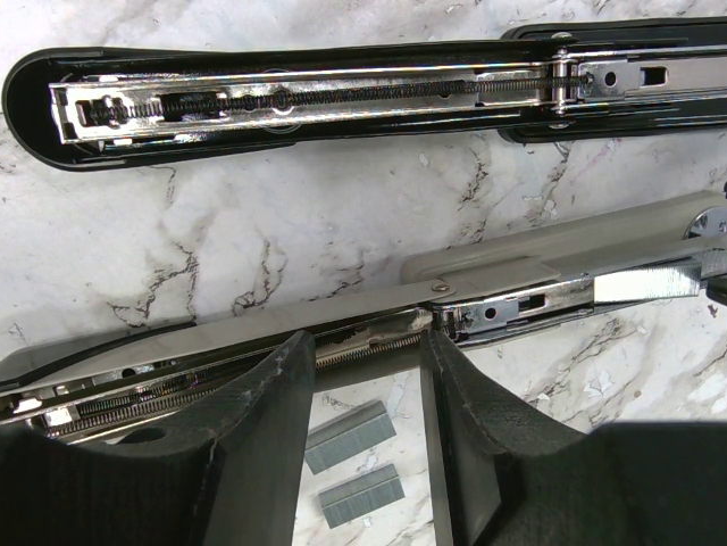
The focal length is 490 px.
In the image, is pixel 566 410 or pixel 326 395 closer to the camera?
pixel 326 395

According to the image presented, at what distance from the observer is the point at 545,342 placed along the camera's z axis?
205 millimetres

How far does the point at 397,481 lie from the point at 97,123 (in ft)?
0.547

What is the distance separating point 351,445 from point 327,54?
13.7 cm

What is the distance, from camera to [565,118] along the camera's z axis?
14.5 centimetres

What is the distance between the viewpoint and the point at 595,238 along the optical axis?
7.23 inches

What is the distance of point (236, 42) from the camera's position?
5.64 inches

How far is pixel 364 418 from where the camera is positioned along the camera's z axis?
18.9 centimetres

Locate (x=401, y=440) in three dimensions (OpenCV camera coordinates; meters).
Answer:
(0.016, 0.070, 0.203)

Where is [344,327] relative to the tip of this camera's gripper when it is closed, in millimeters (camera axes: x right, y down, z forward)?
(-8, -4, 3)

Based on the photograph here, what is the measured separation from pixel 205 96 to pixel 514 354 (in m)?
0.151

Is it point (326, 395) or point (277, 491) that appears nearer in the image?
point (277, 491)

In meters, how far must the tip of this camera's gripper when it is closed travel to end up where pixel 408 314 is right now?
0.016

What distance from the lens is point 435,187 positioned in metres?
0.171

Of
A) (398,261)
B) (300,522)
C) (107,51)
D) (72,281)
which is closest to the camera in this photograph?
(107,51)

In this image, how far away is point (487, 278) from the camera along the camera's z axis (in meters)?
0.167

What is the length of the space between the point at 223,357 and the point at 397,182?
0.079 metres

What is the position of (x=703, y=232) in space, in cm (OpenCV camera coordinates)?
(14.0, -1.7, 19.3)

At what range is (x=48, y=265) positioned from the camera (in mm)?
151

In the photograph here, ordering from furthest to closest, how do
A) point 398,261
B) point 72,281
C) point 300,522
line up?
point 300,522
point 398,261
point 72,281

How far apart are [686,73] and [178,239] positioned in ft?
0.554

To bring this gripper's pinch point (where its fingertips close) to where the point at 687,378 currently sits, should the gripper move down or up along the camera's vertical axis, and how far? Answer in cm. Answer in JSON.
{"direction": "down", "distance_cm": 3.2}

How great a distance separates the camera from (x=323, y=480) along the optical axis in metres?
0.200

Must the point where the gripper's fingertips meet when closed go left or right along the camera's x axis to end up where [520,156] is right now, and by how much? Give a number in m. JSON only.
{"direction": "right", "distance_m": 0.055}

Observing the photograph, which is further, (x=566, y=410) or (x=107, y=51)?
(x=566, y=410)

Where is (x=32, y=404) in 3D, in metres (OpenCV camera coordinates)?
(-0.087, 0.035, 0.133)

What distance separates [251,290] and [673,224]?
6.52 inches
